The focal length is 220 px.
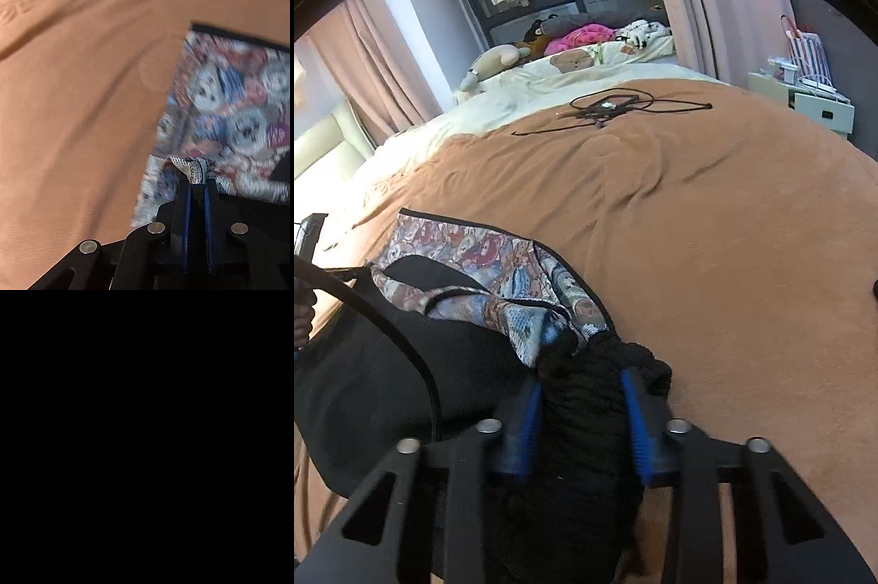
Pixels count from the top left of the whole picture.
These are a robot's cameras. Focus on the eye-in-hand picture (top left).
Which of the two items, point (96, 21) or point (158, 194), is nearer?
point (158, 194)

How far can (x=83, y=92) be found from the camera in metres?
0.18

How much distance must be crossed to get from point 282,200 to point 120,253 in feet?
0.33

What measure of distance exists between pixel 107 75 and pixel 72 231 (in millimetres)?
128

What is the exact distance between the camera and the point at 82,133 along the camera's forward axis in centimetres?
16.8

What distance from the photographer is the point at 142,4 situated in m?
0.21

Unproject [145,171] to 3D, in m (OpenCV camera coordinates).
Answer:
(0.000, 0.017, 0.145)

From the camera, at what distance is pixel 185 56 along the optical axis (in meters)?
0.16

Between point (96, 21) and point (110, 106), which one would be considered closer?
point (110, 106)

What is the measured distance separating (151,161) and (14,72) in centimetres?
22.3

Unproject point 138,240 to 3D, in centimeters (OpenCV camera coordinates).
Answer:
(-0.4, 3.4, 7.4)

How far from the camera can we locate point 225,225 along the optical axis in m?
0.08

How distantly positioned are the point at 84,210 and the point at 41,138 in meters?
0.08

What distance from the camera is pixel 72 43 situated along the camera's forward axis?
21.9cm

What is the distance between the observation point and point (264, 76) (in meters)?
0.14

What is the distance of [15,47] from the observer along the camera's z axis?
0.859 ft

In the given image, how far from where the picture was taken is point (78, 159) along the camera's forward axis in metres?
0.16

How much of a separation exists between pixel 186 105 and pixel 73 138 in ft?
0.30

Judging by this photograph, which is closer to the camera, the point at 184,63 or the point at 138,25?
the point at 184,63

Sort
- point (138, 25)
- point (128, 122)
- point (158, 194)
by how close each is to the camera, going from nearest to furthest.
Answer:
point (158, 194), point (128, 122), point (138, 25)

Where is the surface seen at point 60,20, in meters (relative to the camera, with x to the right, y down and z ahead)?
(-0.130, -0.167, 0.257)

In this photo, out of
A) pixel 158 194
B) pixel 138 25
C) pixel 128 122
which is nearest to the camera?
pixel 158 194

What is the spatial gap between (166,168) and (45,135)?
0.371ft
